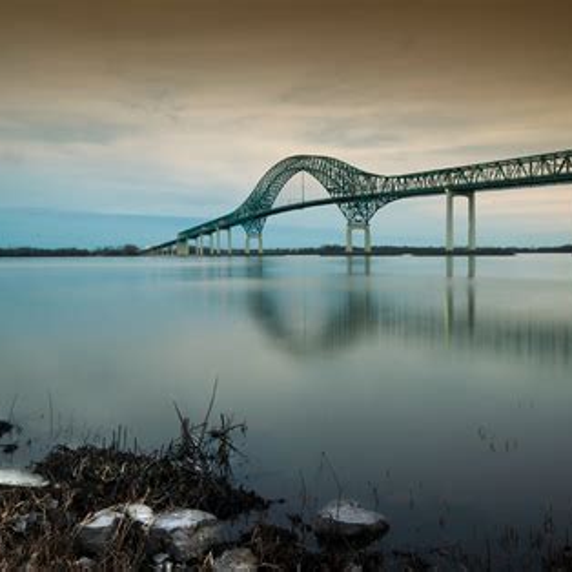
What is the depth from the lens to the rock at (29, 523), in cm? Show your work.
Opposite edges: (11, 527), (43, 517)
Real size across the view ≈ 28.6 cm
Size in pixels = sqrt((43 - 11)^2 + (527 - 517)^2) = 34 px
Focal length ≈ 580 px
Distance from the camera = focal length * real size / size in pixels = 580 * 28.6 / 34 = 487.9 cm
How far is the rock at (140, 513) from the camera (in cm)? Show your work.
Opposite edges: (123, 506), (153, 521)
Real size across the view ≈ 29.1 cm
Size in pixels = sqrt((153 - 123)^2 + (521 - 506)^2) = 34 px
Distance from the camera = focal length * real size / size in pixels = 580 * 29.1 / 34 = 496.4 cm
